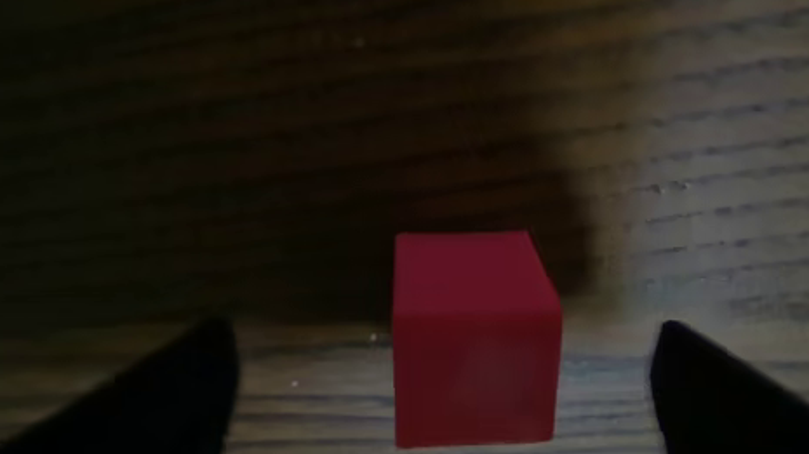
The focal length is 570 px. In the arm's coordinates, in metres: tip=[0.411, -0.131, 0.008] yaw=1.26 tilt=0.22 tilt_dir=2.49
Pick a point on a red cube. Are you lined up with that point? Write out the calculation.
Red cube: pixel (477, 307)
Going straight down, the gripper lands at: (439, 353)
Offset right in the image ≈ 0.004 m
Offset up in the image ≈ 0.016 m
Image right, in the arm's axes = (cos(yaw), sin(yaw)) = (cos(1.26), sin(1.26)) = (0.306, 0.952)
Image up, in the arm's axes = (-sin(yaw), cos(yaw)) = (-0.952, 0.306)
Move = offset right × image right + offset up × image up = 0.004 × (0.306, 0.952) + 0.016 × (-0.952, 0.306) = (-0.014, 0.009) m
New position = tip + move = (0.411, -0.131) + (-0.014, 0.009) = (0.397, -0.122) m
Length of the move = √((-0.014)² + 0.009²) = 0.017 m
Lined up (within 0.02 m)? 0.017 < 0.02, so yes
